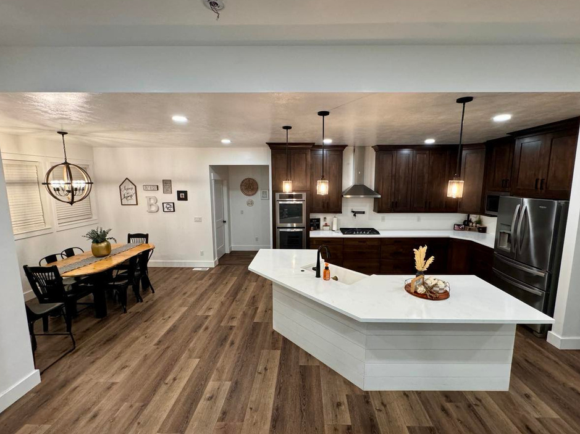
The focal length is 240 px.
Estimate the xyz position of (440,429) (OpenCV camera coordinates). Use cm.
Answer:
(119, 168, 190)

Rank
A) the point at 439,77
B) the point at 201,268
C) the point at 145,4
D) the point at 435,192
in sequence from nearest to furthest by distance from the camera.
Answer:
the point at 145,4, the point at 439,77, the point at 435,192, the point at 201,268

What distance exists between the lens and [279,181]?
4948 mm

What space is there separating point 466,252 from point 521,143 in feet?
6.69

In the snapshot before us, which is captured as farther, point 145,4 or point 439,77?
point 439,77

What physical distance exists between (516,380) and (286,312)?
94.5 inches

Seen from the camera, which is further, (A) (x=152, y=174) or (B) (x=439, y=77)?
(A) (x=152, y=174)

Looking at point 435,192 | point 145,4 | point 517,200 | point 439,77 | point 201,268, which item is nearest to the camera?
point 145,4

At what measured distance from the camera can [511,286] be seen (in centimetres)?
329

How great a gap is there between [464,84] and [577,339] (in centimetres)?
327

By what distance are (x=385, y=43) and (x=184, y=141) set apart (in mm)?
3942

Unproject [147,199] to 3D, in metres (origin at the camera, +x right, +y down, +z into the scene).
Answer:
(-3.20, -0.39, 5.69)

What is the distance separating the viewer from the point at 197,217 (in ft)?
18.8

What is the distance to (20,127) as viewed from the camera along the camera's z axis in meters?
3.49

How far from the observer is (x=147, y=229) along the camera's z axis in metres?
5.81

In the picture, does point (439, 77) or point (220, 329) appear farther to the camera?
point (220, 329)

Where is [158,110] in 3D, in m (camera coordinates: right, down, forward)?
(-1.32, -1.08, 2.52)

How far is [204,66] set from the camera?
1.88m

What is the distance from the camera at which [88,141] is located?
479cm

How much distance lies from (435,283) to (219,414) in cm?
221

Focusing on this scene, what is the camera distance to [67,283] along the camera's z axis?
11.9 ft

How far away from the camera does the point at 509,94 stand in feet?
6.00

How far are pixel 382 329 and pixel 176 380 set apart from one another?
6.77 ft
